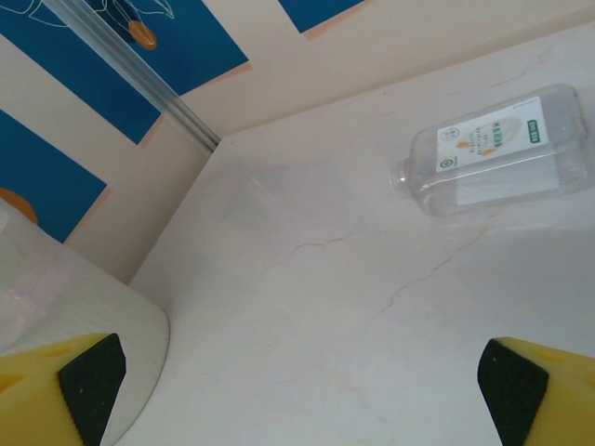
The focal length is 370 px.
(1) how much further is the spot at pixel 424,47 than the spot at pixel 405,207 from the cam
Use millimetres. Roughly is fine. Just the number.
Solution: 101
(2) Where along the depth axis is the spot at pixel 363,386, counting from the camera? Use millimetres. Roughly is fine. Just the number.
Solution: 305
(3) Let me know how far beyond the spot at pixel 417,245 the spot at pixel 430,16 sits along the viewing direction. Use millimetres. Roughly is fine. Just the number.
Solution: 101
